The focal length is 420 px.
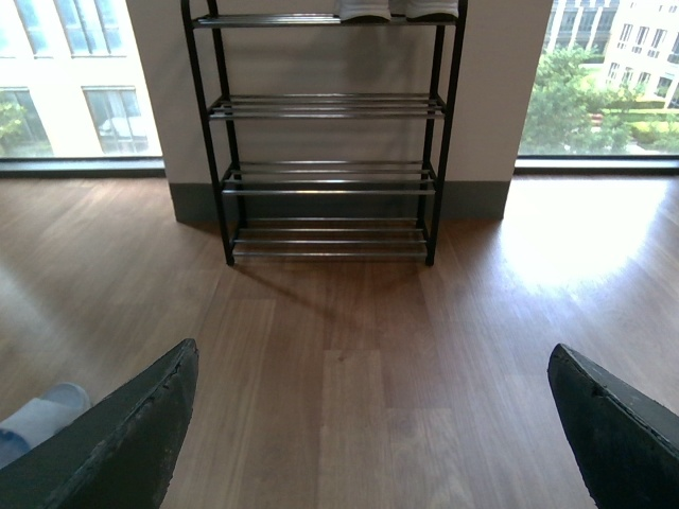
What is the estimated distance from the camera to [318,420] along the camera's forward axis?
0.689 m

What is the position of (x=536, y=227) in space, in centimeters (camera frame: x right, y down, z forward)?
(56.4, -9.2, 120.8)

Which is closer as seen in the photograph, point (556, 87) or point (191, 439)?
point (191, 439)

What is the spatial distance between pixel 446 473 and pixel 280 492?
9.39 inches

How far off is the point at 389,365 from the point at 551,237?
671 mm

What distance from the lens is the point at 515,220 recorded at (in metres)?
1.246

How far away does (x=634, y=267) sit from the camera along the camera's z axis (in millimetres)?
1030

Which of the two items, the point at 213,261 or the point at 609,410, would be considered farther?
the point at 213,261

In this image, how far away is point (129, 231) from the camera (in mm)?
1204

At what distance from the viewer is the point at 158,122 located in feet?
3.555

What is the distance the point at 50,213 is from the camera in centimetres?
130.2

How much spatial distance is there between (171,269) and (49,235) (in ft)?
1.453

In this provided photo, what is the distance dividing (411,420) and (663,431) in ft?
2.172

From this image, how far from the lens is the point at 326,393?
732 millimetres

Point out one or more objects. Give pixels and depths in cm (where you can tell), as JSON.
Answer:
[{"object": "wall", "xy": [86, 86], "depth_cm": 134.5}, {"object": "shoe rack", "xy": [330, 139]}]

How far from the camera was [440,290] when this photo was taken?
97.2 cm

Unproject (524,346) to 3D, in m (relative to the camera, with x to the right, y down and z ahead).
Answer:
(0.357, 0.168, 0.813)

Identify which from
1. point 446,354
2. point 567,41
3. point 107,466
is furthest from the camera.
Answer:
point 567,41
